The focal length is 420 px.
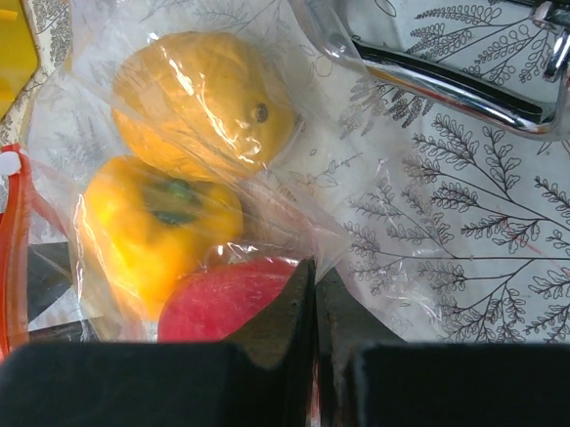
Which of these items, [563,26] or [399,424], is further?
[563,26]

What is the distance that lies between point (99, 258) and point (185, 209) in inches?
1.93

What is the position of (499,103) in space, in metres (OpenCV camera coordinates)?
(0.068, -0.035, 0.129)

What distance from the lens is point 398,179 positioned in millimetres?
165

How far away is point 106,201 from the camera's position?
0.190 meters

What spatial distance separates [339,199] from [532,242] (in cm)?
8.0

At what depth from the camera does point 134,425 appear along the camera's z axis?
3.1 centimetres

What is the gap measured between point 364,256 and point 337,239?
1.4 cm

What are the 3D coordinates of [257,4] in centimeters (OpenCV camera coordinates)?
(-1.2, -9.7, 19.7)

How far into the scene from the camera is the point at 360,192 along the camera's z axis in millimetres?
178

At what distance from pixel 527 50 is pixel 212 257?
140mm

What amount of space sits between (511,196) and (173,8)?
202 millimetres

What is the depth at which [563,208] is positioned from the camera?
127mm

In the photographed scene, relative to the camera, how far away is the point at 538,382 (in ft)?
0.099

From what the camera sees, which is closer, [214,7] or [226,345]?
[226,345]

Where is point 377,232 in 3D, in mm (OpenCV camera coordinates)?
(39, 8, 177)

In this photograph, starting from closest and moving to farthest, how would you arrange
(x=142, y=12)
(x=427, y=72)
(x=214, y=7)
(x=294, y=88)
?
(x=427, y=72), (x=294, y=88), (x=214, y=7), (x=142, y=12)

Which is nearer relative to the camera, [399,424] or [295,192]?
[399,424]

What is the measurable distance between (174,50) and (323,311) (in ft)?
0.376

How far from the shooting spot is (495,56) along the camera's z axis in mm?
133

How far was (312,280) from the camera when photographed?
0.401ft

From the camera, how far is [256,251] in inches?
7.26

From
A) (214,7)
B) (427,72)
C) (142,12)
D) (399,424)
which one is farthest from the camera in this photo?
(142,12)
